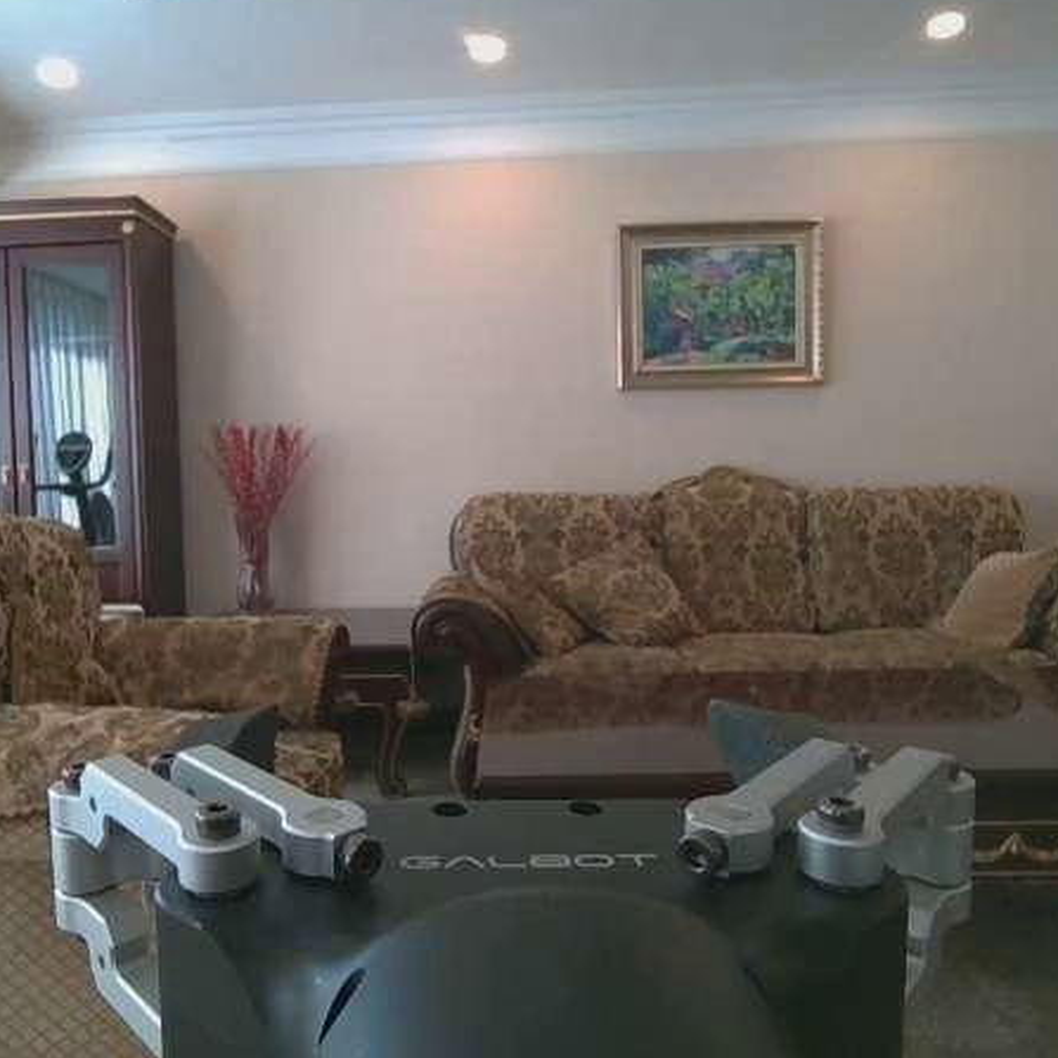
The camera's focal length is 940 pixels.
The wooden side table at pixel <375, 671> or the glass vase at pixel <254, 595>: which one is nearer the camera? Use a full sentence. In this photo, of the wooden side table at pixel <375, 671> and the glass vase at pixel <254, 595>, the one closer to the camera is the wooden side table.
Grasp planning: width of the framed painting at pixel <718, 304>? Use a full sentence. The estimated width of the framed painting at pixel <718, 304> is 30.2 inches.
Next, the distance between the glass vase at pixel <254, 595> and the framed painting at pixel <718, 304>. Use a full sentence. The 3D distance between the glass vase at pixel <254, 595> and the framed painting at pixel <718, 304> comes to 83.8 inches.
